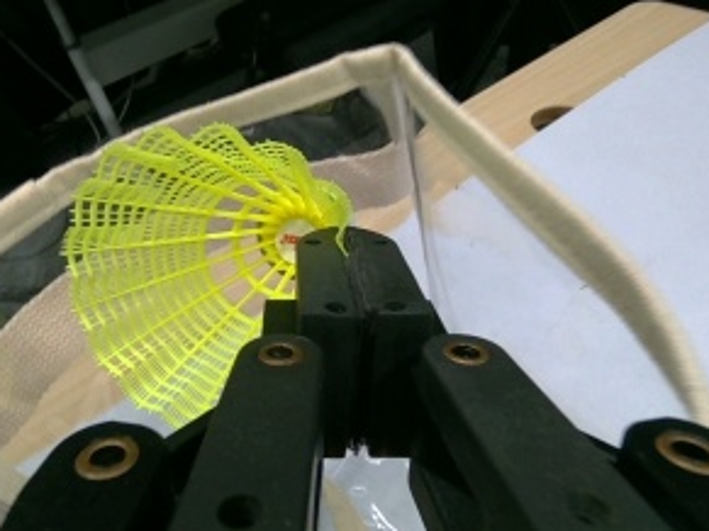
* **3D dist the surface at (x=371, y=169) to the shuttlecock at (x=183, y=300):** 0.076 metres.
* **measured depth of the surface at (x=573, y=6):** 1.395 metres.
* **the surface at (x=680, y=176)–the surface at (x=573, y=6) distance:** 1.203 metres.
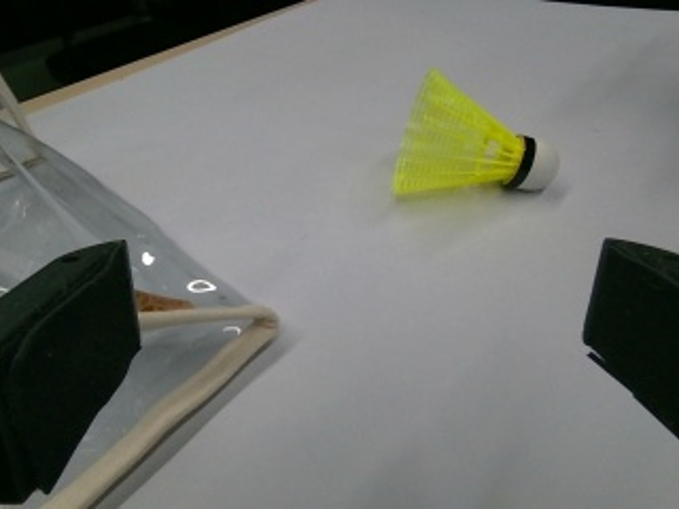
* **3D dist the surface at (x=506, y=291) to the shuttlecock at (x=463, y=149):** 0.076 metres.
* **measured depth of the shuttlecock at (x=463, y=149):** 0.231 metres.
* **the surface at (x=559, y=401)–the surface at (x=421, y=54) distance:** 0.347 metres.
